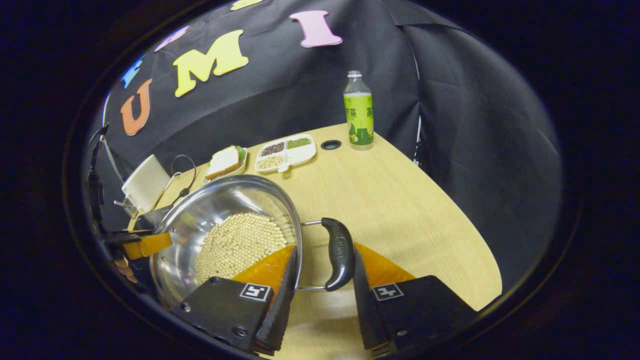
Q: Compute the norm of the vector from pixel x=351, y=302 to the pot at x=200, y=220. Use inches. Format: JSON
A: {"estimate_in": 10.6}
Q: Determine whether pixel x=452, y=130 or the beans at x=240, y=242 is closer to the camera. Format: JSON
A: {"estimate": "beans at x=240, y=242"}
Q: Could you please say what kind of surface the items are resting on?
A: A light wooden table
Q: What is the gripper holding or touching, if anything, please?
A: The metal pot, by its side handle
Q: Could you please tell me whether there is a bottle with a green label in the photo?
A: Yes, there is a bottle with a green label.
